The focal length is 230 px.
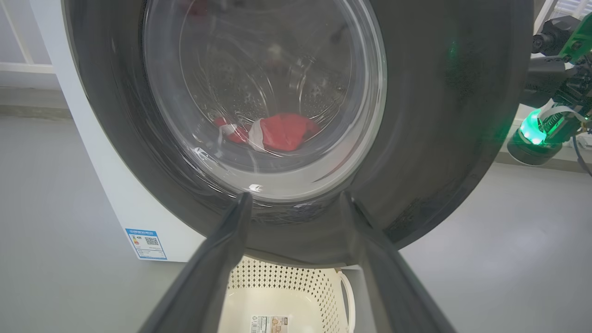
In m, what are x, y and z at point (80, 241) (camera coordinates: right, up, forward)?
(-0.615, -0.234, 0.615)

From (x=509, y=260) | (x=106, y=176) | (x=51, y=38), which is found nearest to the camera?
(x=51, y=38)

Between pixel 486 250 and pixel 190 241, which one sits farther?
pixel 486 250

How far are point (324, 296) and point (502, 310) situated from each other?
47.5cm

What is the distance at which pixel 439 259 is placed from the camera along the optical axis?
657 millimetres

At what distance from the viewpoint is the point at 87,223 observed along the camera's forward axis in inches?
26.31

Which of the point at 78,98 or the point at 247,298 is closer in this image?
the point at 78,98

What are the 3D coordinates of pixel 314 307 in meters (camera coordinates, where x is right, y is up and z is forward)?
(0.044, -0.339, 0.507)

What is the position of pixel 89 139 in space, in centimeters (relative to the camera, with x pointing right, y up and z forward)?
(-33.6, 3.3, 35.7)

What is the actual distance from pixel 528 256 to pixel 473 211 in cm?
21.1

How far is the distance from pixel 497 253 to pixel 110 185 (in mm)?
1062

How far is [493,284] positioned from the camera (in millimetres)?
597

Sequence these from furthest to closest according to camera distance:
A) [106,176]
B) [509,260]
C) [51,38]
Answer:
[509,260] → [106,176] → [51,38]

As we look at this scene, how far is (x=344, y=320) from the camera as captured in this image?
0.384 meters

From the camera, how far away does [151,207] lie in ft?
1.475

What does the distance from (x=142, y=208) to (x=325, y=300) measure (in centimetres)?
43.0

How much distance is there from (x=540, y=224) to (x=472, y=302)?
557 millimetres

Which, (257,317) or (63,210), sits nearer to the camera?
(257,317)

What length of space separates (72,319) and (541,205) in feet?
5.271

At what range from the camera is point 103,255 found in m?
0.587

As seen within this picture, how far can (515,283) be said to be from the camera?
0.600 meters

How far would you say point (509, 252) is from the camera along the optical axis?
0.691 metres

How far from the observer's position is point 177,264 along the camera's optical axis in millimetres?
585
